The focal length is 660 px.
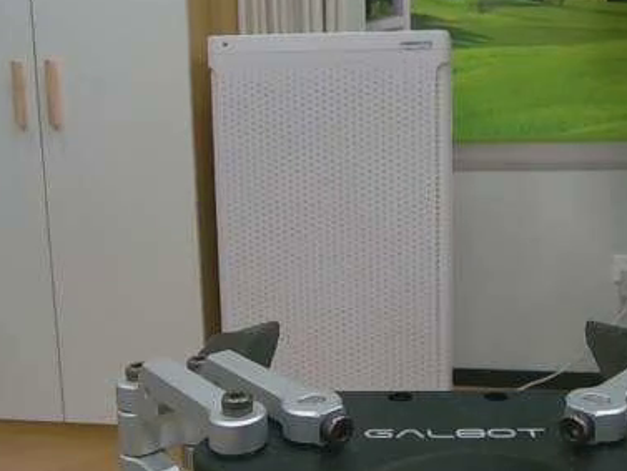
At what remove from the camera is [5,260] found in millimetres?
1744

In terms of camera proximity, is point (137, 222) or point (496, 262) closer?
point (137, 222)

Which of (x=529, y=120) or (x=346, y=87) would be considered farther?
(x=529, y=120)

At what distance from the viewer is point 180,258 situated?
1.628 metres

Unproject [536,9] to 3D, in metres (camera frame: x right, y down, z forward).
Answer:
(0.626, -0.636, 1.742)

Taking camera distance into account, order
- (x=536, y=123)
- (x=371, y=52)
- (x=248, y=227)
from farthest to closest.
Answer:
(x=536, y=123) → (x=248, y=227) → (x=371, y=52)

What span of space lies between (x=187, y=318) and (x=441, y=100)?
31.70 inches

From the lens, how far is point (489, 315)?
1972 millimetres

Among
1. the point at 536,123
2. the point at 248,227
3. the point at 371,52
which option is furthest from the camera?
the point at 536,123

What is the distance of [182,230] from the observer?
1.610 metres

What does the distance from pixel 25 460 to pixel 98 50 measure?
1.051m

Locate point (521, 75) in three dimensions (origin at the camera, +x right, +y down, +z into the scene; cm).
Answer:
(59.4, -45.5, 179.2)

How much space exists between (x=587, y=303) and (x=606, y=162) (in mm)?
428

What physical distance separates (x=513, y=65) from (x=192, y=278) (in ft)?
3.433

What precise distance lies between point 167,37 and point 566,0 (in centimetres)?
107.2

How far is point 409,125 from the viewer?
1.413 metres

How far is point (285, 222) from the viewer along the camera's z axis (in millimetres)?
1526

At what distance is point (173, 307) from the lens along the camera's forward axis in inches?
65.43

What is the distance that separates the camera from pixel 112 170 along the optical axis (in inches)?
63.79

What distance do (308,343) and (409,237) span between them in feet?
1.160

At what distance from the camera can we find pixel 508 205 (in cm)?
188.3

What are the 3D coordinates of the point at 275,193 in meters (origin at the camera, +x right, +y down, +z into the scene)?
(-0.082, -0.095, 1.517)
